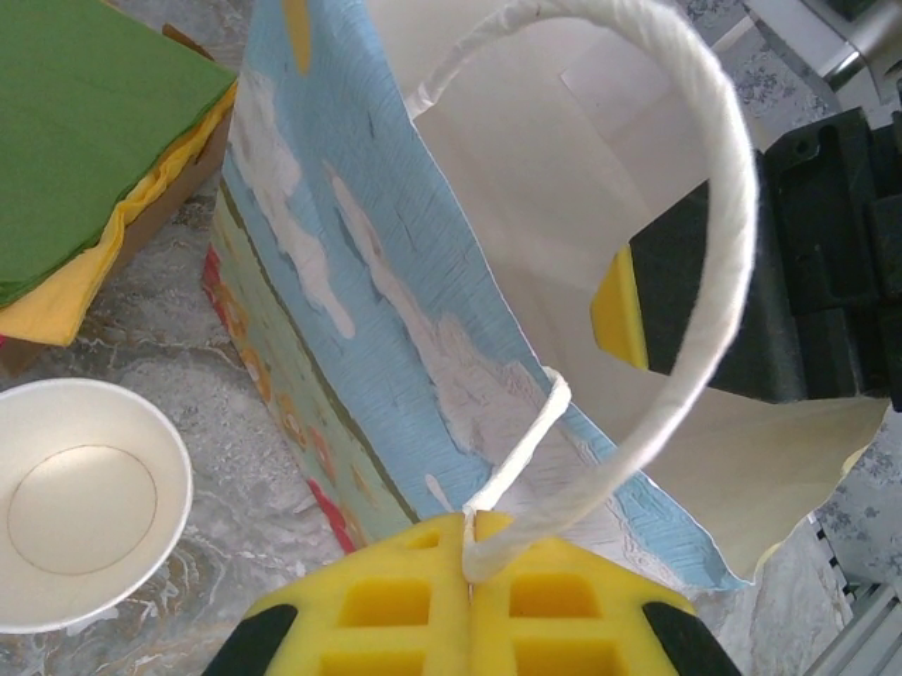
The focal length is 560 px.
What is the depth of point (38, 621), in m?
0.19
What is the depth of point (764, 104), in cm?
58.2
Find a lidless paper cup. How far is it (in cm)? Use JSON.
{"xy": [88, 504], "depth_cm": 27.3}
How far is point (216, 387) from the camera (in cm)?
33.6
